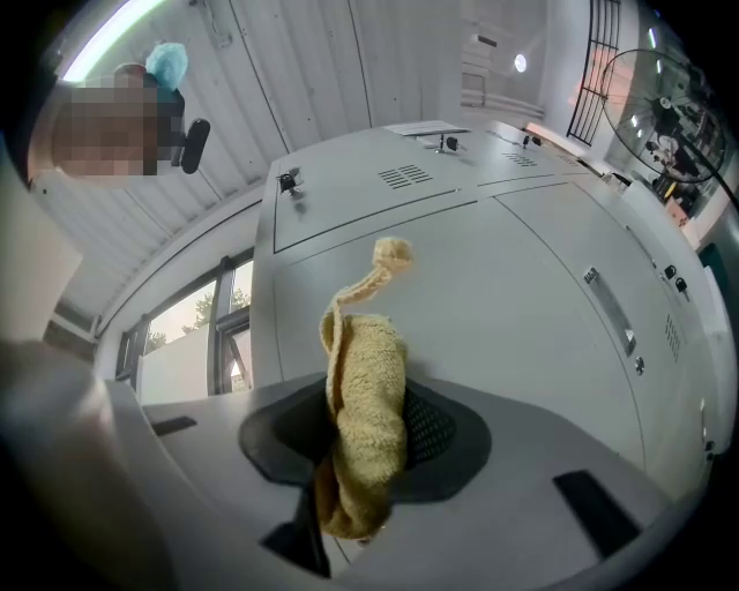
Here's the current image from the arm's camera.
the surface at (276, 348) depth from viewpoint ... 13 cm.
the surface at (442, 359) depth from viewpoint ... 11 cm.
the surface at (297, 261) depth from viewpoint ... 18 cm.
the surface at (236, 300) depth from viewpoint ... 123 cm.
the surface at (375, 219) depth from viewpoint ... 19 cm.
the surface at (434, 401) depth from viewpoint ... 7 cm.
